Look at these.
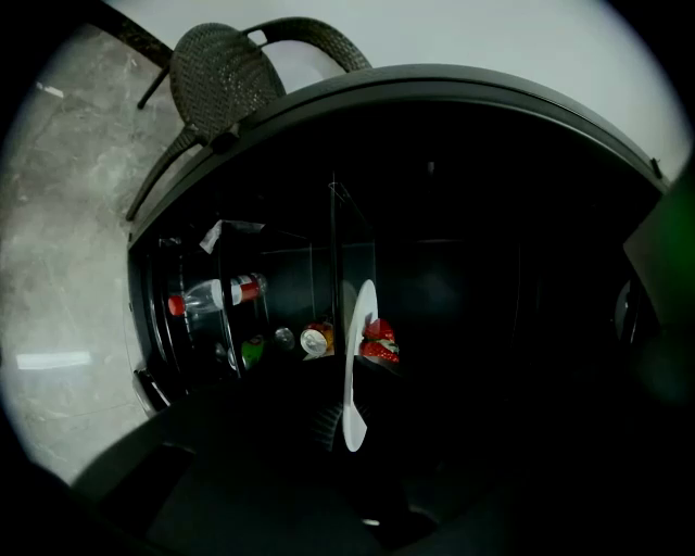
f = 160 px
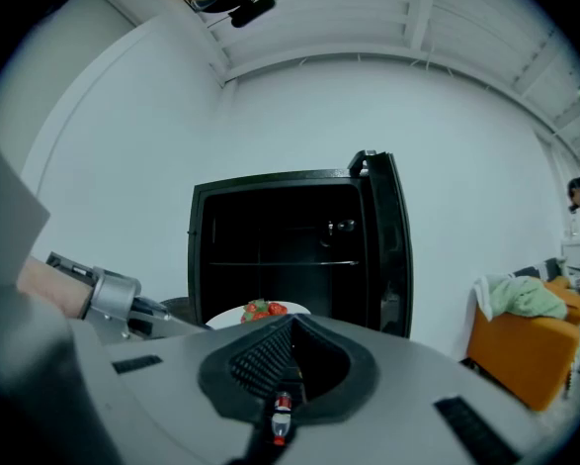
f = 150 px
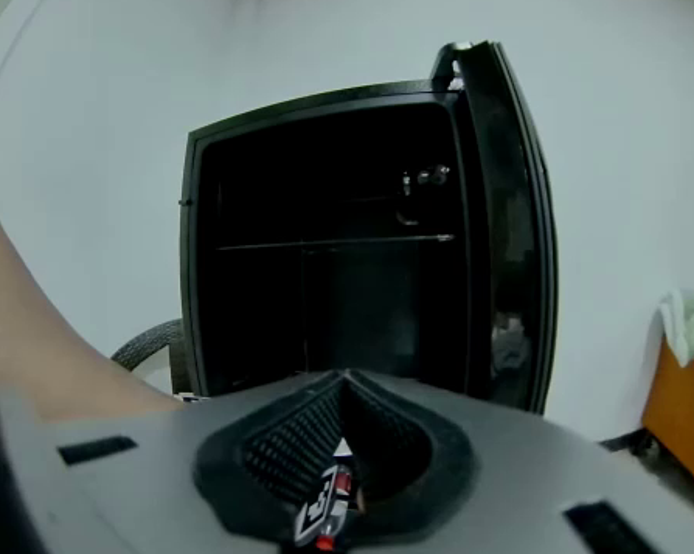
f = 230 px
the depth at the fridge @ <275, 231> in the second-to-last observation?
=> 22.8in.
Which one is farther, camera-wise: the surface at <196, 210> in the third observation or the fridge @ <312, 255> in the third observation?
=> The fridge @ <312, 255> in the third observation.
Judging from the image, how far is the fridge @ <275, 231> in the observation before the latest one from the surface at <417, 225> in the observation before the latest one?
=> 28.9in.
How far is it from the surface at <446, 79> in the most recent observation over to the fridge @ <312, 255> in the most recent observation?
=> 17.1in.
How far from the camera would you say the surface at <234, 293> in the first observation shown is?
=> 12.3in.
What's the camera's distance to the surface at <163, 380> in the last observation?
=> 28.4in.
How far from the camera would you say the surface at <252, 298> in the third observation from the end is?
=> 13.8in.
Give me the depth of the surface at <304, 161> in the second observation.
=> 33.6in.
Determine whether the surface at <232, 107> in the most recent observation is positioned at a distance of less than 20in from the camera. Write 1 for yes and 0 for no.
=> 0
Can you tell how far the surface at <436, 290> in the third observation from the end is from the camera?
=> 12.5in.
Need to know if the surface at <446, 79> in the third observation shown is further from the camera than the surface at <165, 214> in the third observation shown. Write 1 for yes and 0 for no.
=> 0
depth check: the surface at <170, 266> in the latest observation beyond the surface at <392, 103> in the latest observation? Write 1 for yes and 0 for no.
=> 1
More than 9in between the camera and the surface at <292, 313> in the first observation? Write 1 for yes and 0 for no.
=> 1
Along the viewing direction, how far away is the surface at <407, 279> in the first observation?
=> 13.1in.
